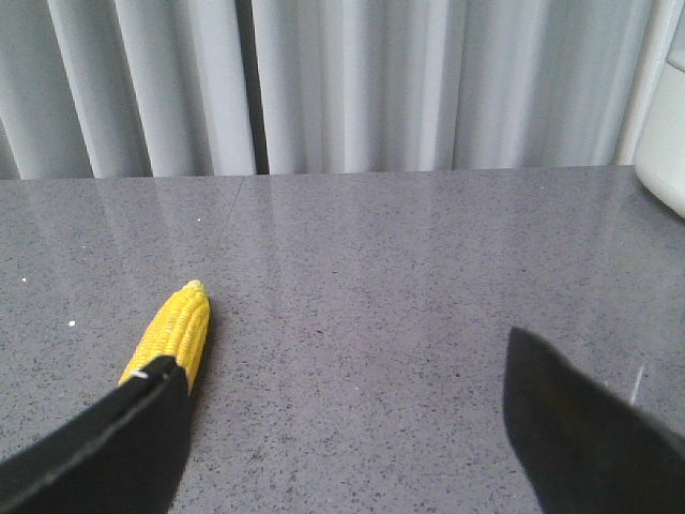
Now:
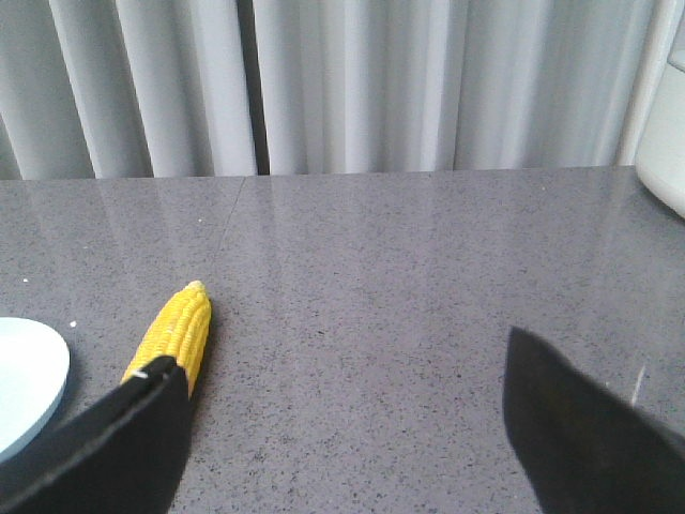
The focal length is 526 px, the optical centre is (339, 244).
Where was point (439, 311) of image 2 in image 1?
[438, 310]
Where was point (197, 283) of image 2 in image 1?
[196, 282]
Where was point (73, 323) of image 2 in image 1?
[72, 323]
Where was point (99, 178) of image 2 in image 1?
[97, 177]
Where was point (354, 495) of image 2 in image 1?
[353, 494]
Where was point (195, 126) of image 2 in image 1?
[194, 126]
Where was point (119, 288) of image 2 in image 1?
[118, 288]
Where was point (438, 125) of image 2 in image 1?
[437, 125]
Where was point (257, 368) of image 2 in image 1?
[256, 368]
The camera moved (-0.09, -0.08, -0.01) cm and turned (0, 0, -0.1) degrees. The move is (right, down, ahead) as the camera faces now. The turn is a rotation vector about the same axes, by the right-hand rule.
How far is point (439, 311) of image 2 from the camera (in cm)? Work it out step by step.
In image 1: (438, 310)
Lens distortion: small
With the camera's turn undone = (438, 310) rotated by (0, 0, 0.1) degrees = (438, 310)
Disparity in x = 438 - 439 = -1 px, too small to triangulate
Depth ~ 49.9 cm
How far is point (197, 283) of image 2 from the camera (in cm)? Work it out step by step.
In image 1: (196, 282)
Lens distortion: small
With the camera's turn undone = (196, 282) rotated by (0, 0, 0.1) degrees = (196, 282)
Disparity in x = 196 - 197 = -1 px, too small to triangulate
Depth ~ 49.5 cm
